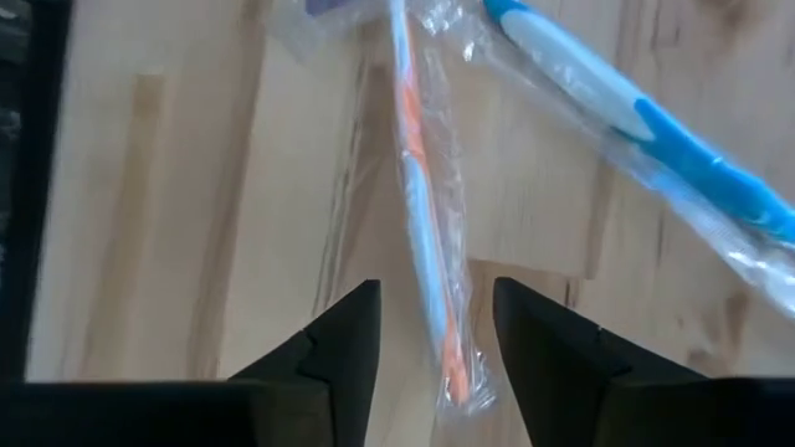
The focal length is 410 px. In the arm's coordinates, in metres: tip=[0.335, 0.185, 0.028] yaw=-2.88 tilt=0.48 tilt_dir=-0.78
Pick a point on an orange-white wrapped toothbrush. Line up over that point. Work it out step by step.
Orange-white wrapped toothbrush: at (422, 212)
Spot straight below the gripper: (458, 282)
Offset right in the image: about -0.011 m
Offset up in the image: about 0.024 m
Image right, in the arm's axes = (cos(yaw), sin(yaw)) = (cos(-2.88), sin(-2.88)) = (-0.966, -0.259)
Image up, in the arm's axes = (-sin(yaw), cos(yaw)) = (0.259, -0.966)
Move = offset right * image right + offset up * image up = -0.011 * (-0.966, -0.259) + 0.024 * (0.259, -0.966) = (0.017, -0.020) m
New position = tip + move = (0.335, 0.185) + (0.017, -0.020) = (0.352, 0.165) m
Length of the move = sqrt(0.017^2 + (-0.020)^2) = 0.026 m
Lined up before the move (within 0.02 m)? 0.026 >= 0.02, so no
